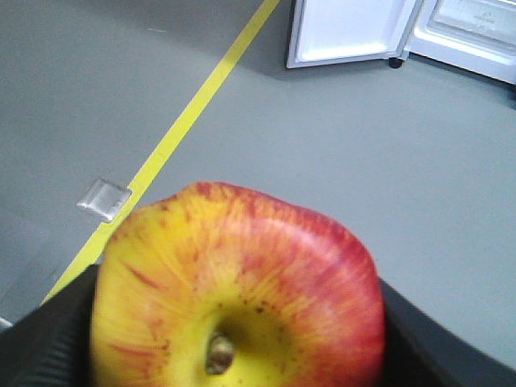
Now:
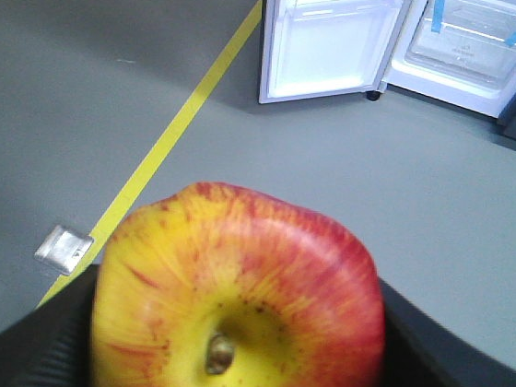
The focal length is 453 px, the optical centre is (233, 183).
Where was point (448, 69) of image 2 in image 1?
[468, 37]
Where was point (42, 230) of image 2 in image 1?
[83, 184]
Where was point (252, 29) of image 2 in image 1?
[279, 0]
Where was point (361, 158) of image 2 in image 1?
[384, 120]
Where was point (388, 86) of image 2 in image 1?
[410, 54]
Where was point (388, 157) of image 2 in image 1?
[410, 120]
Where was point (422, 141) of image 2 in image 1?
[443, 106]
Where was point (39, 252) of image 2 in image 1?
[81, 203]
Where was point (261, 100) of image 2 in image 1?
[289, 65]
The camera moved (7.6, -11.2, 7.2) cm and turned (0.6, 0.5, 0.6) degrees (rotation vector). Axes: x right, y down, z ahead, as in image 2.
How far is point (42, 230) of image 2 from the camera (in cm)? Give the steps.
Match in image 1: (83, 184)
Lens distortion: small
With the camera's turn undone = (83, 184) rotated by (-0.6, -0.5, -0.6) degrees = (79, 190)
Disparity in y = 190 − 230 = -40 px
Pixels from centre = 190 − 183 = 7 px
Depth = (focal length × move down − pixels from centre × move ahead) ÷ disparity = (453 × (-11.2) − 7 × 7.2) ÷ (-40) = (-5073.6 − 50.4) ÷ (-40) = -5124 ÷ (-40) = 128.1 cm
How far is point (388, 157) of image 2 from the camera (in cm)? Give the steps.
Match in image 1: (410, 120)
Lens distortion: small
With the camera's turn undone = (410, 120) rotated by (-0.6, -0.5, -0.6) degrees = (405, 123)
Disparity in y = 123 − 157 = -34 px
Pixels from centre = 123 − 183 = -60 px
Depth = (focal length × move down − pixels from centre × move ahead) ÷ disparity = (453 × (-11.2) − (-60) × 7.2) ÷ (-34) = (-5073.6 − (-432)) ÷ (-34) = -4641.6 ÷ (-34) = 136.5 cm
